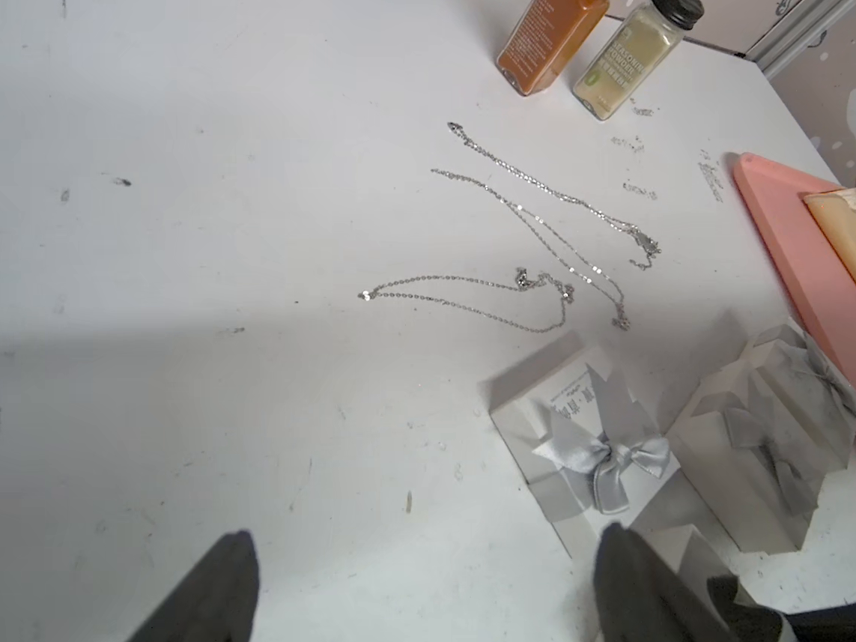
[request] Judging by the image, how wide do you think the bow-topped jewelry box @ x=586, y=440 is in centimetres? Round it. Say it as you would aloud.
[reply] eight centimetres
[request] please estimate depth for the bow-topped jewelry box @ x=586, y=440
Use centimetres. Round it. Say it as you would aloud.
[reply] twenty-four centimetres
